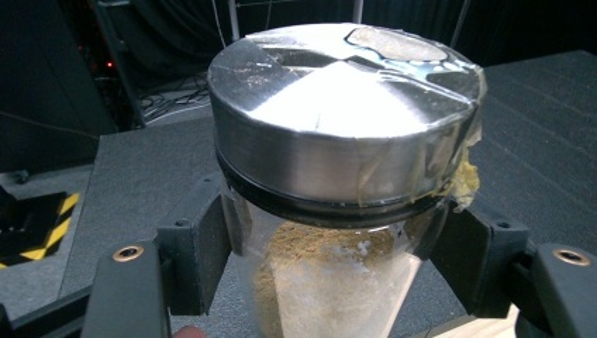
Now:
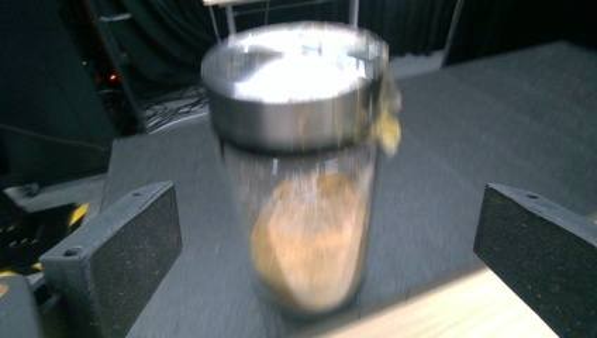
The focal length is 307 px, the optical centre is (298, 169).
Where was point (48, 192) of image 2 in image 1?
[38, 179]
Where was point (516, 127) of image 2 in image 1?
[539, 141]
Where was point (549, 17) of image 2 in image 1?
[556, 25]
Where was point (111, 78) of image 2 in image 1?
[108, 65]
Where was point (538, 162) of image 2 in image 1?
[566, 182]
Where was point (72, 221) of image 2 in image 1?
[62, 211]
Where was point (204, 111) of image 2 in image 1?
[202, 104]
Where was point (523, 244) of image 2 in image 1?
on the gripper
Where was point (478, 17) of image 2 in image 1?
[484, 21]
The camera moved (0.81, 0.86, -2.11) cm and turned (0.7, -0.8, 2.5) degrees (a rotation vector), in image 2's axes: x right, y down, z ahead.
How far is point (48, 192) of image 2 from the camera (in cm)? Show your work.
Same point in image 1: (38, 179)
Lens distortion: small
With the camera's turn undone = (38, 179) rotated by (-0.7, 0.8, -2.5) degrees = (46, 194)
Parallax in x = 46 - 48 = -2 px, too small to triangulate
Depth by eye ≈ 143.8 cm
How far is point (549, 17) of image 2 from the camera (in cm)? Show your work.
Same point in image 1: (556, 25)
Lens distortion: small
With the camera's turn undone = (556, 25) rotated by (-0.7, 0.8, -2.5) degrees = (555, 17)
Parallax in x = 555 - 549 = 6 px, too small to triangulate
Depth by eye ≈ 127.6 cm
